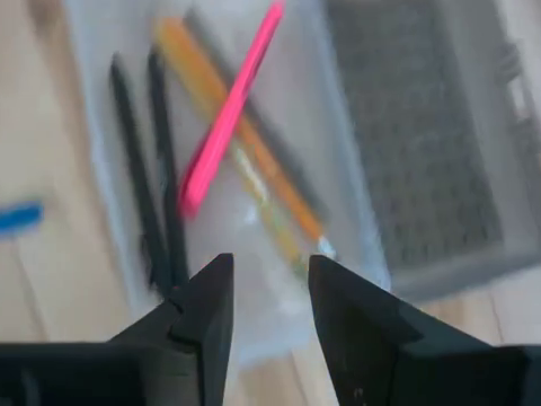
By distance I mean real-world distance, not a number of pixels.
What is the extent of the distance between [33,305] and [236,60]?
7.11 inches

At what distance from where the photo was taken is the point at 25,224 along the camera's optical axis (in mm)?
182

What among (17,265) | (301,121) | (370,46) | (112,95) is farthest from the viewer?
(370,46)

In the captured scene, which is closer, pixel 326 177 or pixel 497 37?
pixel 326 177

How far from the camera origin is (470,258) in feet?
0.85

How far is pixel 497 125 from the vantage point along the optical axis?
0.878ft

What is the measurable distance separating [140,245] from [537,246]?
0.25m

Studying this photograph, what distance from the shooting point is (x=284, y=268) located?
0.22 meters

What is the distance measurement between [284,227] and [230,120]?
0.232ft

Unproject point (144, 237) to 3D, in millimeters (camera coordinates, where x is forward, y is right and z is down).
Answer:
(197, -69, 19)

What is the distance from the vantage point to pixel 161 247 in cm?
19.7

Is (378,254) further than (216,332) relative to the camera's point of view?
Yes

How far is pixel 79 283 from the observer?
0.623 ft

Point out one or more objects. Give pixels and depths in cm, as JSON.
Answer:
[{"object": "pink pen", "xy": [231, 106], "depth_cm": 20.4}, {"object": "supply box", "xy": [108, 153], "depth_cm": 20.1}, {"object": "dotted lid", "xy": [429, 147], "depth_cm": 26.3}]

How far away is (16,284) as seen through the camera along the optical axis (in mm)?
180

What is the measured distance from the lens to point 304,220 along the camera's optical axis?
22.1 centimetres

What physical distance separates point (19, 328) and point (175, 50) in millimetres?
176

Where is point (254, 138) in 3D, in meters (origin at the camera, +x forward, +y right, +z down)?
(0.219, -0.010, -0.039)
